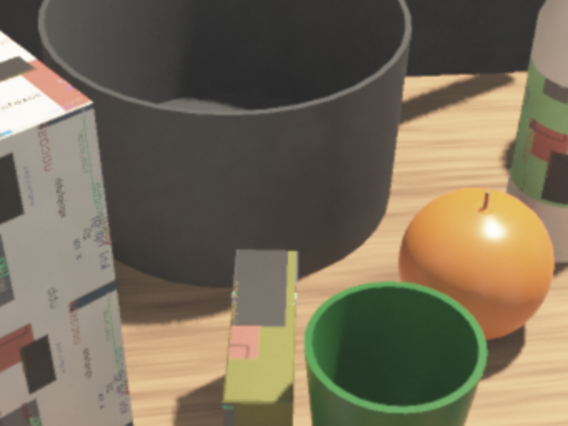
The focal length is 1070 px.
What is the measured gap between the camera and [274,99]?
2.408 ft

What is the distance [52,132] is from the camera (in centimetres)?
36.1

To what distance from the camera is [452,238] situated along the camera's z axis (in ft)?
1.710

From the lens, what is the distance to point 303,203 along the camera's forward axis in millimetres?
565

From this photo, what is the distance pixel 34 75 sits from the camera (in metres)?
0.377

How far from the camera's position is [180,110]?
1.706 feet

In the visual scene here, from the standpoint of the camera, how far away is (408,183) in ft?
2.194

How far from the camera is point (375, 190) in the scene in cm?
60.6

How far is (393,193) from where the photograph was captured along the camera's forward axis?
2.167 ft
